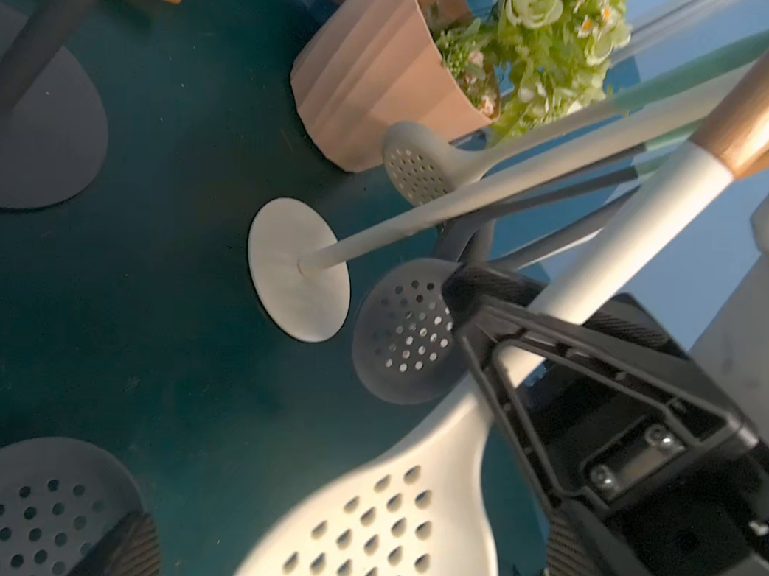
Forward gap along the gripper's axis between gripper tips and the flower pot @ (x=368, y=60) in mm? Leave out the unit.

445

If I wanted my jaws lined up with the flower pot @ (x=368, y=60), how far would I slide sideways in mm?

right 14

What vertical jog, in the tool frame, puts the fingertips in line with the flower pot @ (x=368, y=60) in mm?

up 10

